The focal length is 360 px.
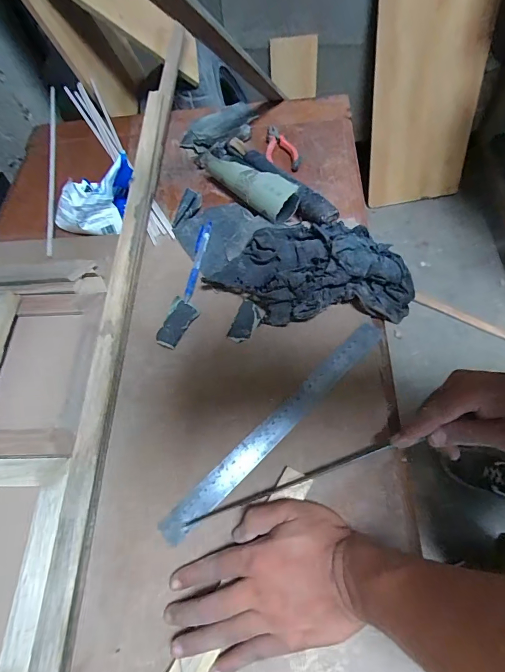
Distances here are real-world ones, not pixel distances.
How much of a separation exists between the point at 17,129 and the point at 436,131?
1364 mm

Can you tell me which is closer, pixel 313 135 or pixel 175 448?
pixel 175 448

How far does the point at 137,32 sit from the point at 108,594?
3.030 ft

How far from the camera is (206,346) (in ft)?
1.471

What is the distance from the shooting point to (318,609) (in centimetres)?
29.3

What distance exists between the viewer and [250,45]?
1126 millimetres

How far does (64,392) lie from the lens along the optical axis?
423 millimetres

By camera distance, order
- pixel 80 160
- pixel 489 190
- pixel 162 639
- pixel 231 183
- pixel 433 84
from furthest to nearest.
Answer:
pixel 489 190
pixel 433 84
pixel 80 160
pixel 231 183
pixel 162 639

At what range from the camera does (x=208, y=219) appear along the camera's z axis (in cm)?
53.6

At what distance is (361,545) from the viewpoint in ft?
0.947

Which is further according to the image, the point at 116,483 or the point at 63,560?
the point at 116,483

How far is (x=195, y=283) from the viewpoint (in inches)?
19.25

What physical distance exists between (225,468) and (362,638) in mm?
187

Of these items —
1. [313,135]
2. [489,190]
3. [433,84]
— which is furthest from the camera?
[489,190]

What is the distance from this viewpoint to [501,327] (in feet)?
3.996

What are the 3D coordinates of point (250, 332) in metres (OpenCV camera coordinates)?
(-0.003, -0.005, 0.452)

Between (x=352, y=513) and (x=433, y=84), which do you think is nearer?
(x=352, y=513)

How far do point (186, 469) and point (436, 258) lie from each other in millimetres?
1276

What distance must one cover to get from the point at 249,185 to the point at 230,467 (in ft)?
1.251

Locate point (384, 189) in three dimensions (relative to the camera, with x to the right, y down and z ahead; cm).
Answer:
(52.1, -58.1, 142.3)

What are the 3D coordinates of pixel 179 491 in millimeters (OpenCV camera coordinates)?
(-77, 164, 378)

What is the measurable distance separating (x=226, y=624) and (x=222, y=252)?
0.417 m

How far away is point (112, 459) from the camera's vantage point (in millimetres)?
401
